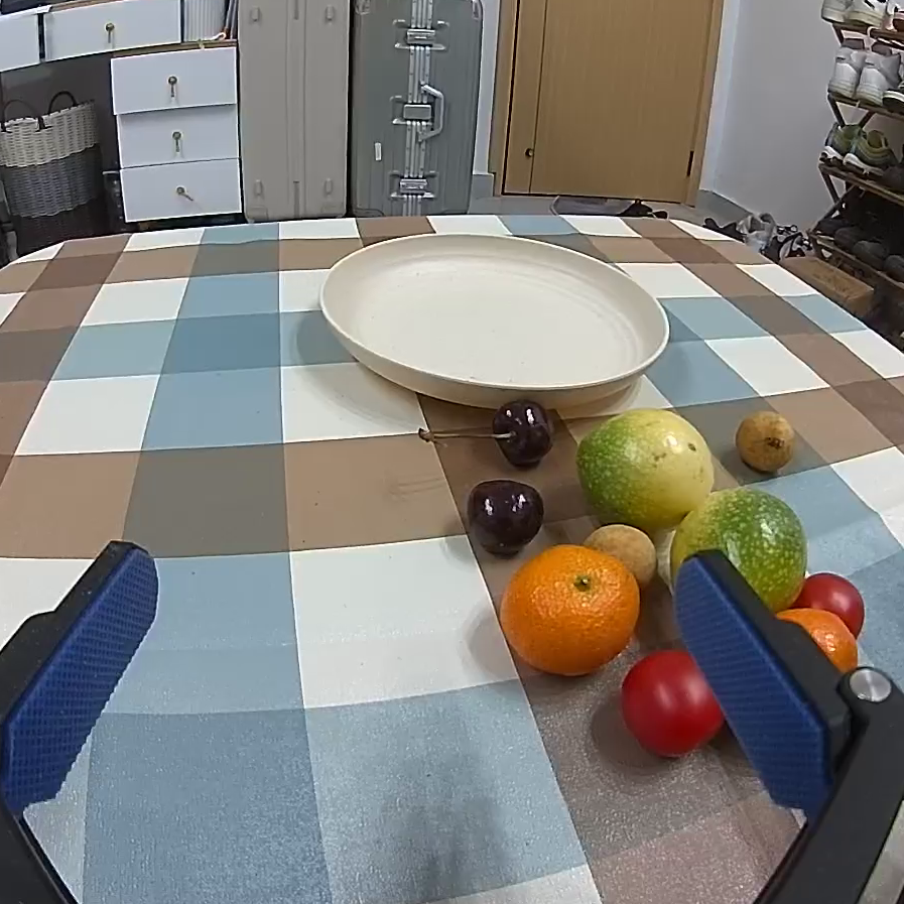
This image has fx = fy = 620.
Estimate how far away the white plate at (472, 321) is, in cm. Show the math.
Actual size ≈ 24.0 cm
Edges: (328, 320), (666, 320)
Size in the image = 666 - 328 = 338 px
Depth = focal length * actual size / size in the image = 620 * 24.0 / 338 = 44.0 cm
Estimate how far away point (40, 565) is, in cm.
23.9
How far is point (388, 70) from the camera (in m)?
1.79
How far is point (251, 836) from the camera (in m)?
0.15
